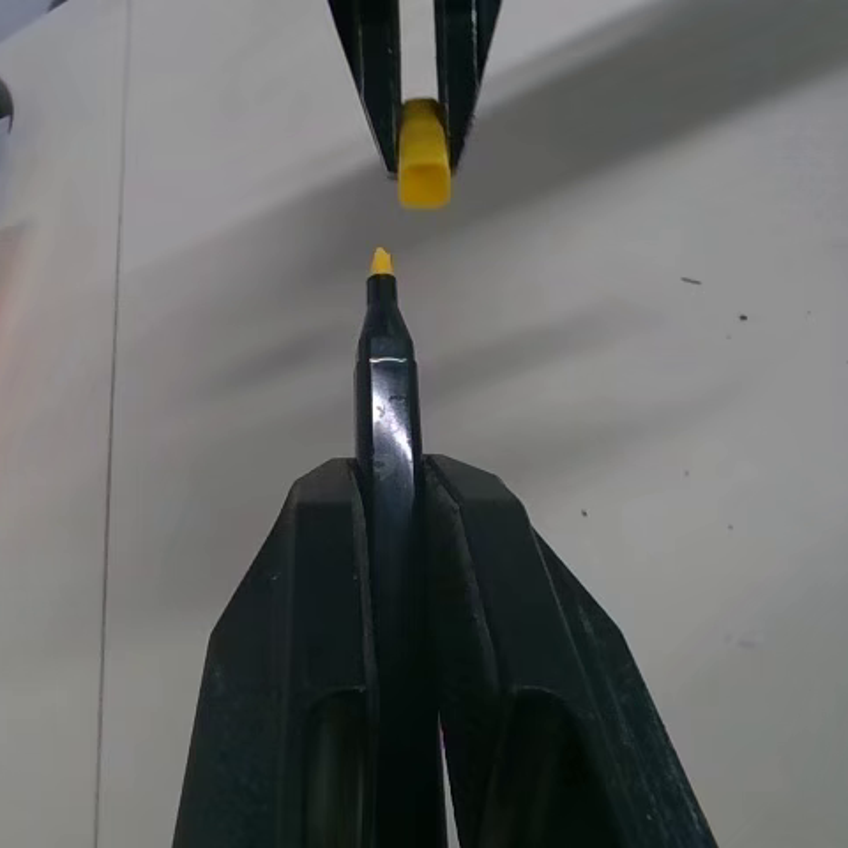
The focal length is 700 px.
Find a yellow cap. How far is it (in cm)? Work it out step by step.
Location: (423, 145)
Endpoints: (400, 153), (447, 153)
Size in pixels = 447 - 400 = 47 px
Real size ~ 1.0 cm
Depth = focal length * real size / size in pixels = 700 * 1.0 / 47 = 14.9 cm
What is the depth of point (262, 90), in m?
0.358
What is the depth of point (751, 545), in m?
0.167
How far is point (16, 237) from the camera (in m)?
0.396
